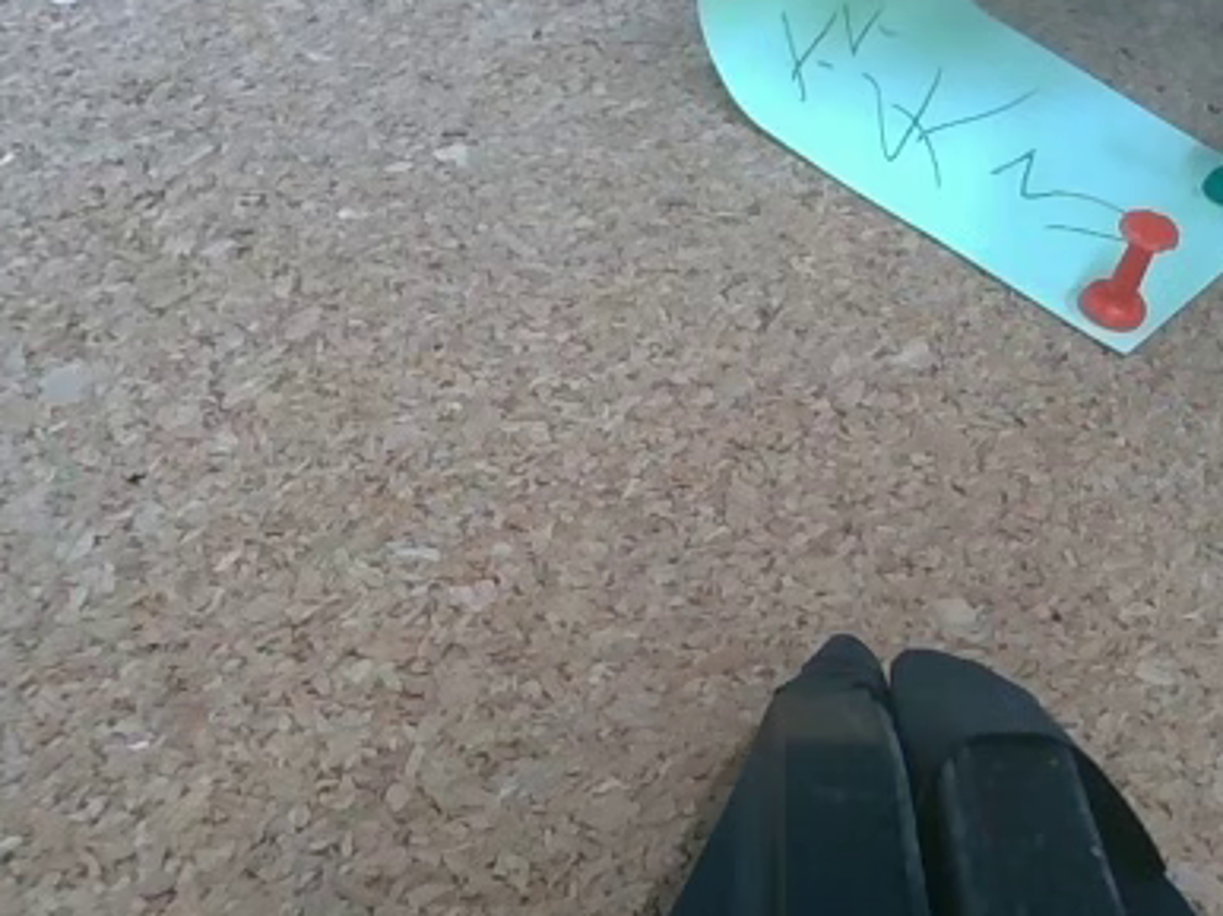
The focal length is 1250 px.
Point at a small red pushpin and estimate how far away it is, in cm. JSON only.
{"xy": [1113, 302], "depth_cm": 14.7}
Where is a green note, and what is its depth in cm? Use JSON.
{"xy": [853, 42], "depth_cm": 17.9}
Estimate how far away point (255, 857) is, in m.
0.092
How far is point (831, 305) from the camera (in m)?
0.142
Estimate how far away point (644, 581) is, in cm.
11.3
